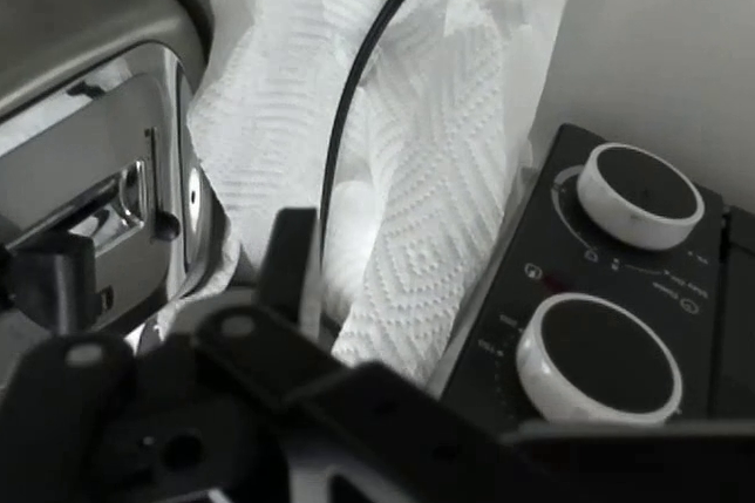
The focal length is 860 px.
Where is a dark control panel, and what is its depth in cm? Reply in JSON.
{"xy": [624, 272], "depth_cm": 28.1}
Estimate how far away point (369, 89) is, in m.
0.380
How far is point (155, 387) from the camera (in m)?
0.111
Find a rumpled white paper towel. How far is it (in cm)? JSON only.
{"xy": [454, 111], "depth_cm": 31.6}
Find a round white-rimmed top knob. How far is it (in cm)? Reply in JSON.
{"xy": [603, 358], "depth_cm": 22.1}
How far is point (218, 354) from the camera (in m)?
0.110
